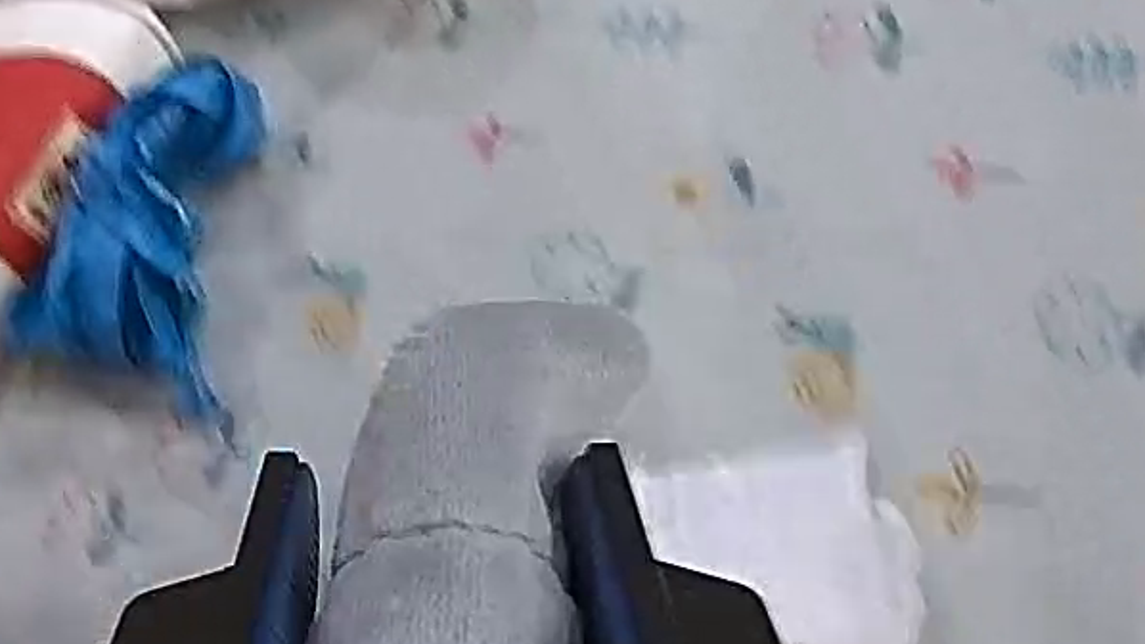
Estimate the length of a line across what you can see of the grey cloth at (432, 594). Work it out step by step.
Physical span ~ 2.2 cm
Edge pixels: (327, 581), (576, 614)
Apparent span = sqrt((576 - 327)**2 + (614 - 581)**2) = 251 px
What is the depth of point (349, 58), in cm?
27.6
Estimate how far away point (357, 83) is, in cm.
27.2
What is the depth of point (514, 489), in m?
0.103
